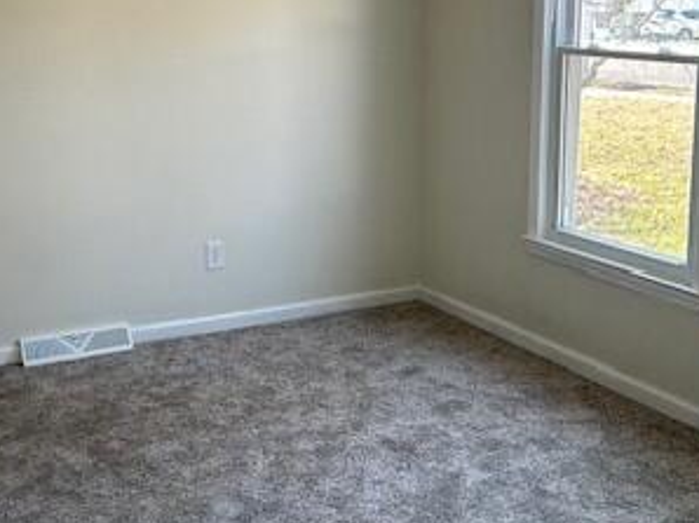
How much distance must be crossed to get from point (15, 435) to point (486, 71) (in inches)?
92.4

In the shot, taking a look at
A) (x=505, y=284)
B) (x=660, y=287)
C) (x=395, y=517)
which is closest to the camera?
(x=395, y=517)

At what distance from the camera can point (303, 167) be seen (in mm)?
4772

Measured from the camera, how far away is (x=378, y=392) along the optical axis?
4063 mm

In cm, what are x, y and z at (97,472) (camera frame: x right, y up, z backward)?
(-79, -65, -340)

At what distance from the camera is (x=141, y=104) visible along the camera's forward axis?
435 cm

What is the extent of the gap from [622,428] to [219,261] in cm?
182

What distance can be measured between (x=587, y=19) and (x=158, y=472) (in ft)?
7.30

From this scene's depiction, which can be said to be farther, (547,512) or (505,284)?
(505,284)

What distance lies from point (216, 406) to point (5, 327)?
39.6 inches

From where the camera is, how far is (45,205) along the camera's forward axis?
426cm

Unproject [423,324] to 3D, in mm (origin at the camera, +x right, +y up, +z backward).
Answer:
(318, -272, -4811)

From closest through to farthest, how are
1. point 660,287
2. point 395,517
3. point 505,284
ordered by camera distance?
point 395,517
point 660,287
point 505,284

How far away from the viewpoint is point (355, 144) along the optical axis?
4.87m

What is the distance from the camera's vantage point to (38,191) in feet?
13.9

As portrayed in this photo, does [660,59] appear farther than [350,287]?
No

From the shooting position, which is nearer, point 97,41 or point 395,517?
point 395,517

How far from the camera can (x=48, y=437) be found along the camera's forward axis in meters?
3.64

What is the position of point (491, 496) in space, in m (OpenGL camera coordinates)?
(0.41, -0.68, -3.28)

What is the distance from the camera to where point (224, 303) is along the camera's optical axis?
4.73 metres

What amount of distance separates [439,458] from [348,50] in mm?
1997

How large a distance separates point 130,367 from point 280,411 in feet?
2.44

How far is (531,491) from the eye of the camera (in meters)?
3.32
